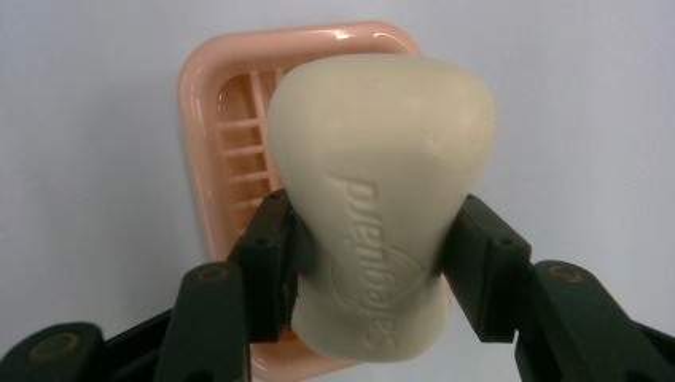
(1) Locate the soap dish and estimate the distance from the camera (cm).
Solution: [210, 126], 11.0 cm
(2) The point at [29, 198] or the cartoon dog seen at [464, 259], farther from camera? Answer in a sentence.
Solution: I don't see a cartoon dog.
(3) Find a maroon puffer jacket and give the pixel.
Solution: I can't answer that: there isn't a maroon puffer jacket in the photo.
